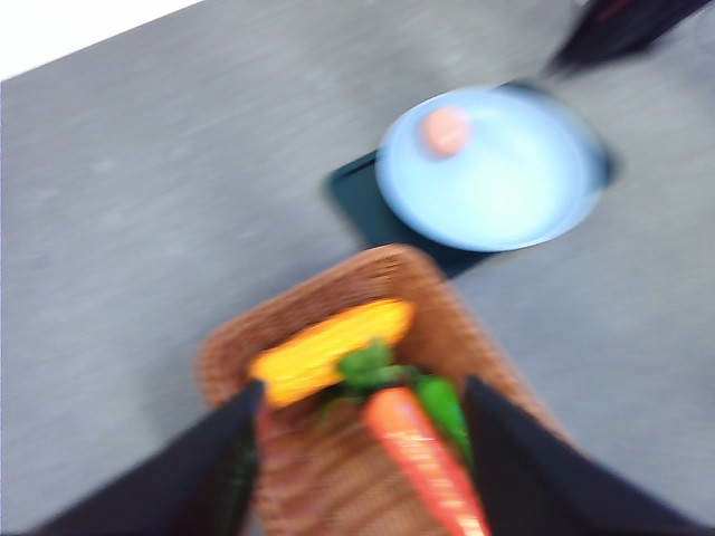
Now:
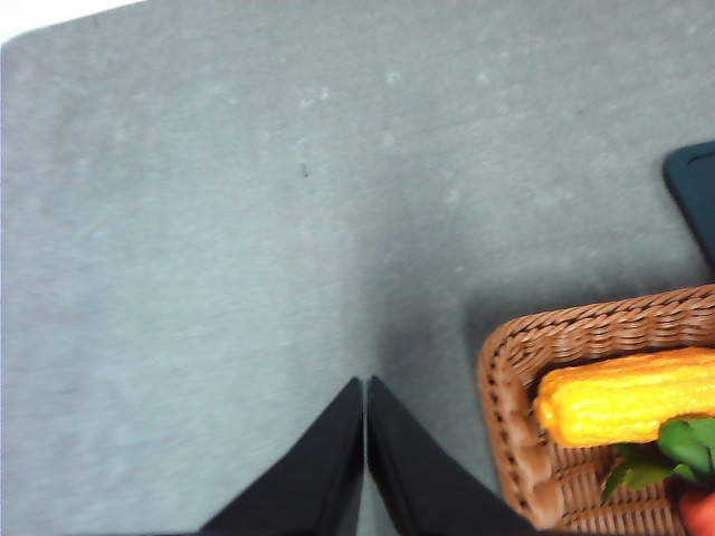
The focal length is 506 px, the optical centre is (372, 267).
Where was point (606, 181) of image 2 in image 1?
[291, 207]
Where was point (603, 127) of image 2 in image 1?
[282, 168]
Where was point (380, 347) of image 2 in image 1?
[141, 390]
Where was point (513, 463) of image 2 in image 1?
hidden
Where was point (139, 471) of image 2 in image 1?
out of view
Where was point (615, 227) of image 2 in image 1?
[303, 239]
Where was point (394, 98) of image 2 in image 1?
[112, 183]
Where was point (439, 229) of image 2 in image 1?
[172, 279]
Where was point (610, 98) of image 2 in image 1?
[283, 145]
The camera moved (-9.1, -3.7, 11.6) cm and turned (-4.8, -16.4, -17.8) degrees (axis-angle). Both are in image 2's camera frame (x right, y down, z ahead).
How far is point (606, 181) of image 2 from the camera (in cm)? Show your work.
Same point in image 1: (291, 207)
Lens distortion: small
With the camera's turn undone = (291, 207) rotated by (4.8, 16.4, 17.8) degrees = (464, 164)
Disparity in x = 464 − 606 = -142 px
Pixels from centre = 464 − 372 = 92 px
Depth = (focal length × move right − pixels from centre × move ahead) / disparity = (506 × (-9.1) − 92 × 11.6) / (-142) = (-4604.6 − 1067.2) / (-142) = -5671.8 / (-142) = 39.9 cm
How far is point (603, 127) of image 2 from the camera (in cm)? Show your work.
Same point in image 1: (282, 168)
Lens distortion: small
With the camera's turn undone = (282, 168) rotated by (4.8, 16.4, 17.8) degrees = (467, 123)
Disparity in x = 467 − 603 = -136 px
Pixels from centre = 467 − 372 = 95 px
Depth = (focal length × move right − pixels from centre × move ahead) / disparity = (506 × (-9.1) − 95 × 11.6) / (-136) = (-4604.6 − 1102) / (-136) = -5706.6 / (-136) = 42.0 cm
